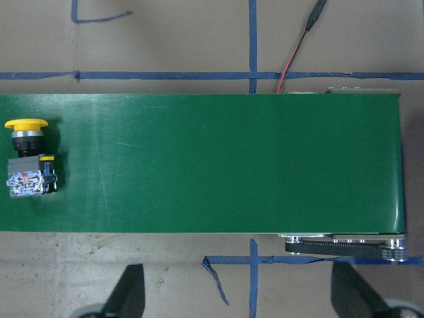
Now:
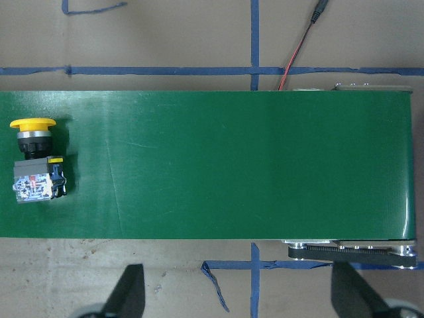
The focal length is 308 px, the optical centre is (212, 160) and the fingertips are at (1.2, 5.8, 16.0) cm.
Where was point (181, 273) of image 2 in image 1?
[183, 268]
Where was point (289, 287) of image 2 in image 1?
[287, 281]
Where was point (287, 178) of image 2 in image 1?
[282, 175]
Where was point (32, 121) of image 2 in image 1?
[25, 121]
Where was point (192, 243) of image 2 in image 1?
[193, 239]
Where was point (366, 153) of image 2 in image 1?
[357, 152]
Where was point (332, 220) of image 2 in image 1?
[326, 215]
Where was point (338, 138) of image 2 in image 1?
[330, 138]
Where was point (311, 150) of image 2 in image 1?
[304, 149]
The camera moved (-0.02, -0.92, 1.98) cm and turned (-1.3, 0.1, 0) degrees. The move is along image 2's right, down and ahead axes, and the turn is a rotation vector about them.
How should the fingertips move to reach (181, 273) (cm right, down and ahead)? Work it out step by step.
Same point in image 1: (183, 268)
Lens distortion: small
With the camera's turn undone = (183, 268) rotated by (1.3, -0.1, 0) degrees = (183, 260)
Parallax in y = 260 − 273 = -13 px
Pixels from centre = 260 − 160 = 100 px
Depth = (focal length × move down − pixels from centre × move ahead) / parallax = (308 × (-0.92) − 100 × 1.98) / (-13) = (-283.36 − 198) / (-13) = -481.36 / (-13) = 37.0 cm
Right of the camera = (x − centre x) × depth / focal length = (181 − 212) × 37.0 / 308 = -3.7 cm
Down from the camera = (y − centre y) × depth / focal length = (273 − 160) × 37.0 / 308 = 13.6 cm
From the fingertips = (right, down, depth) − fingertips = (-3.7, 13.6, 37.0) − (1.2, 5.8, 16.0) = (-4.9, 7.8, 21.0) cm
Would closing now pinch that exact spot? no
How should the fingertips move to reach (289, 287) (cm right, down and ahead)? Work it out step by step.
Same point in image 1: (287, 281)
Lens distortion: small
With the camera's turn undone = (287, 281) rotated by (1.3, -0.1, 0) degrees = (286, 273)
Parallax in y = 273 − 287 = -14 px
Pixels from centre = 273 − 160 = 113 px
Depth = (focal length × move down − pixels from centre × move ahead) / parallax = (308 × (-0.92) − 113 × 1.98) / (-14) = (-283.36 − 223.74) / (-14) = -507.1 / (-14) = 36.2 cm
Right of the camera = (x − centre x) × depth / focal length = (289 − 212) × 36.2 / 308 = 9.1 cm
Down from the camera = (y − centre y) × depth / focal length = (287 − 160) × 36.2 / 308 = 14.9 cm
From the fingertips = (right, down, depth) − fingertips = (9.1, 14.9, 36.2) − (1.2, 5.8, 16.0) = (7.9, 9.1, 20.2) cm
Would closing now pinch that exact spot? no
